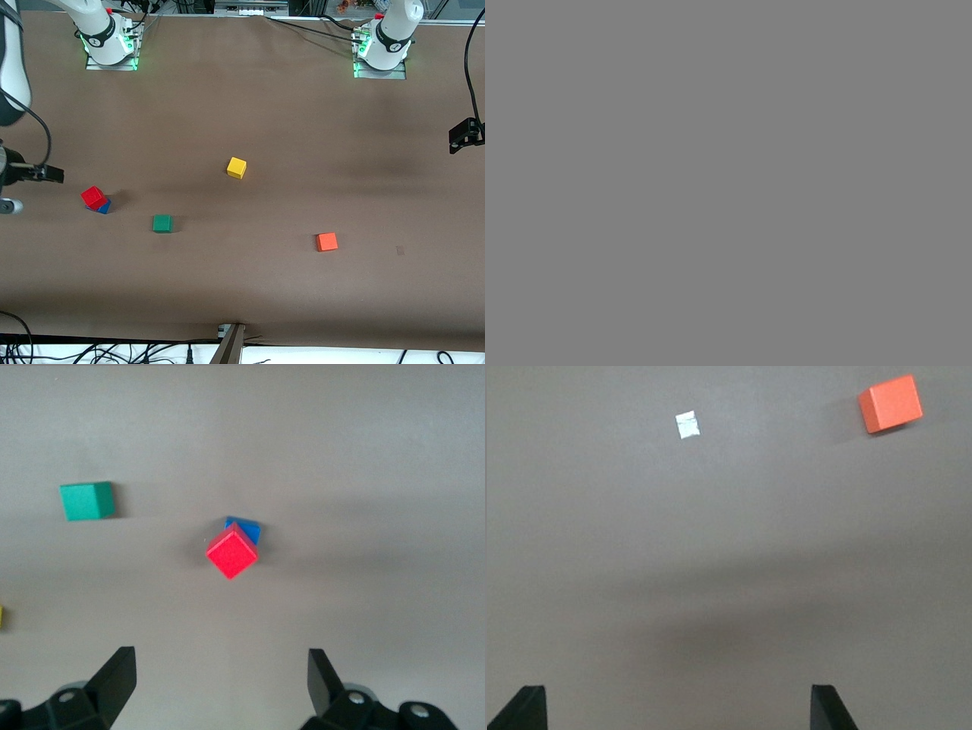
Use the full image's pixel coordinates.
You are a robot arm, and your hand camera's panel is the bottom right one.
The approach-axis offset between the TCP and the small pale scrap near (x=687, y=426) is 0.407 meters.
